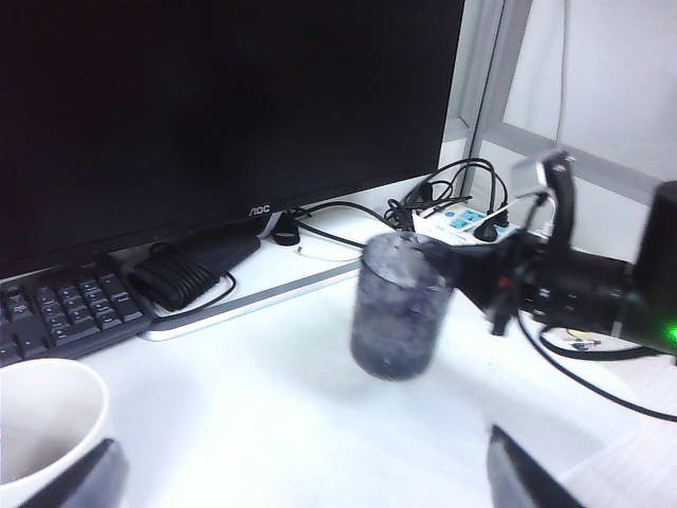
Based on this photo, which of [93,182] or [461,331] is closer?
[93,182]

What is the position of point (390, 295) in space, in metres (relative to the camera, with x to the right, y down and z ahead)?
(0.032, 0.030, 0.356)

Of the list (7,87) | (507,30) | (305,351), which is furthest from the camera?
(507,30)

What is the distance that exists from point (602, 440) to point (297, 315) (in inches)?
12.11

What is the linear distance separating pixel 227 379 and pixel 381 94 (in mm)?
343

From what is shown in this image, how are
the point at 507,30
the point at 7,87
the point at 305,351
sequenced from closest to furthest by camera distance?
the point at 7,87 → the point at 305,351 → the point at 507,30

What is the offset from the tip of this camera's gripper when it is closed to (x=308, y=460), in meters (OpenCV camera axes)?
(-0.021, 0.123, 0.282)

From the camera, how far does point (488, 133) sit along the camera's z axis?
83.8 cm

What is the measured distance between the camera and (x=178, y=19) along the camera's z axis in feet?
1.25

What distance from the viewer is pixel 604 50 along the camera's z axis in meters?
0.65

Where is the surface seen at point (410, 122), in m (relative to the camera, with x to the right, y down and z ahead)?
(0.078, -0.163, 0.589)

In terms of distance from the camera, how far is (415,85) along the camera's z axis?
56.0 centimetres

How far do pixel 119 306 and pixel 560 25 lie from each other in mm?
686

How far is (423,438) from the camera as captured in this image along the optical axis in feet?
1.32

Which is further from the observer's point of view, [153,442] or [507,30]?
[507,30]

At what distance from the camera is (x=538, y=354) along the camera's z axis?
0.50m

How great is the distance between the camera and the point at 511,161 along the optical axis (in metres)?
0.81

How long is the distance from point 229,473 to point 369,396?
0.445ft

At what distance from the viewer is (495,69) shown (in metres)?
0.78

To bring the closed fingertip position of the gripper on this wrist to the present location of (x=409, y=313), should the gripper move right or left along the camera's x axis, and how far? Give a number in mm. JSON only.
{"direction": "right", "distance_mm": 56}

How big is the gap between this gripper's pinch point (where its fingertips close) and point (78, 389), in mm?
245

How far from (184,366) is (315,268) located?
8.12 inches

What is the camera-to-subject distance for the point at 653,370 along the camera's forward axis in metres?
0.56

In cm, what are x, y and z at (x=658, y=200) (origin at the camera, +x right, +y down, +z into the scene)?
(19.5, -3.4, 30.3)

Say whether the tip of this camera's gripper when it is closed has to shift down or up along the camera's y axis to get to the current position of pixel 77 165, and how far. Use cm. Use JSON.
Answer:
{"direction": "up", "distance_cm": 11.1}

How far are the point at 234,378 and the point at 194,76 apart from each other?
268 millimetres
